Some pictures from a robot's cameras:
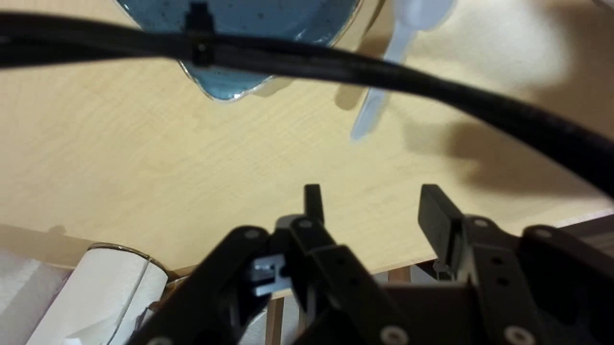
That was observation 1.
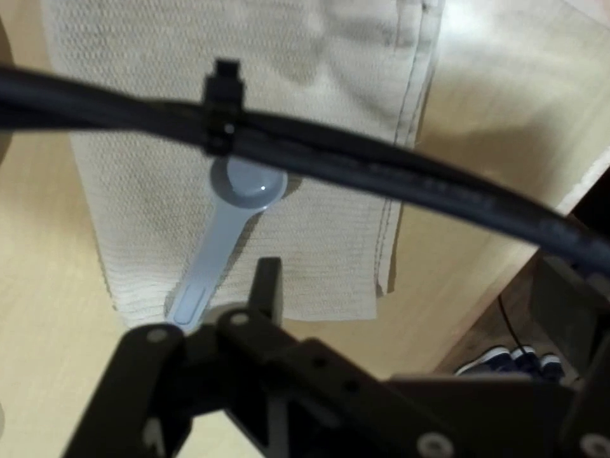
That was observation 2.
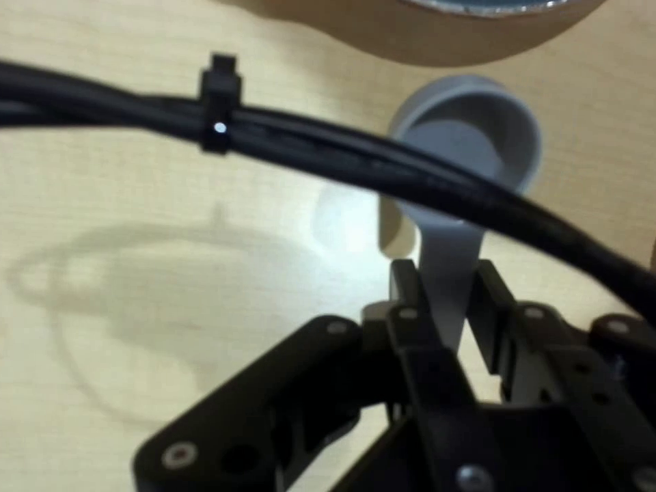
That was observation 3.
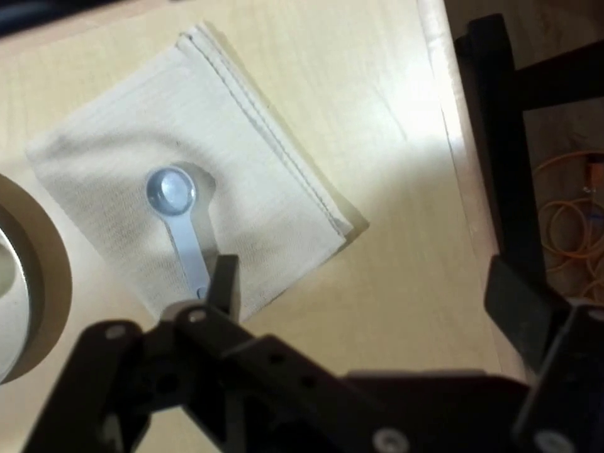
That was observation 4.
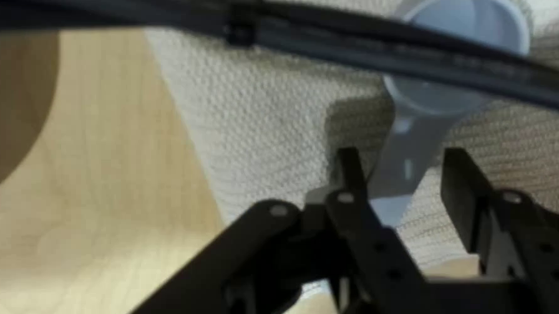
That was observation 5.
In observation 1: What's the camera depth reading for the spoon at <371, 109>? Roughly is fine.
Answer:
326mm
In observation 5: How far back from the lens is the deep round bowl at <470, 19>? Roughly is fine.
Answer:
137mm
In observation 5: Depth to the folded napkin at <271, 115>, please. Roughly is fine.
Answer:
154mm
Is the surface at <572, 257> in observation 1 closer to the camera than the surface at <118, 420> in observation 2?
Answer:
no
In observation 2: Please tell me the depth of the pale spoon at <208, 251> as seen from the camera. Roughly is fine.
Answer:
274mm
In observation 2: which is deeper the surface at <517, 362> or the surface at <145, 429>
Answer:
the surface at <517, 362>
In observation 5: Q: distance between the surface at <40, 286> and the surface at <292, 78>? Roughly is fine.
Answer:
151mm
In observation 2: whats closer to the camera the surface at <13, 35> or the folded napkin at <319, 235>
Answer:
the surface at <13, 35>
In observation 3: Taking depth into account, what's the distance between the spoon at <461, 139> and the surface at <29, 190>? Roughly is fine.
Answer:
199mm
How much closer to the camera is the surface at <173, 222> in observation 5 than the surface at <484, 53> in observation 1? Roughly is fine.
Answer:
71mm
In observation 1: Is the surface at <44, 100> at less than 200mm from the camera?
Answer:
no
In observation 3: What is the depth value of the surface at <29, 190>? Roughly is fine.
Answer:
240mm
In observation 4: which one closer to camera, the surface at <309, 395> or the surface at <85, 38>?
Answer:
the surface at <309, 395>
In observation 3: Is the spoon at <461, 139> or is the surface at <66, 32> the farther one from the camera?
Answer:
the surface at <66, 32>
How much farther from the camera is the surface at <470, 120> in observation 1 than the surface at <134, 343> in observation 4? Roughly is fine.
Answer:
213mm
